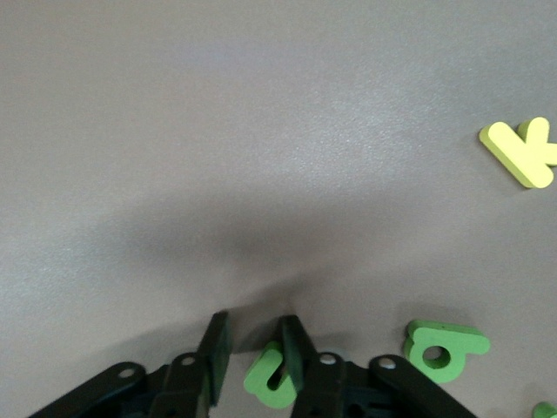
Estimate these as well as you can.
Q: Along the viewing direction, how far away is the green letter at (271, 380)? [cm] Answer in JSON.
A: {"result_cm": 14.9}
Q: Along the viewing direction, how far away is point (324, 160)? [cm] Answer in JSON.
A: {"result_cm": 14.7}
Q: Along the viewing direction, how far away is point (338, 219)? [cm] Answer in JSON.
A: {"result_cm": 14.8}
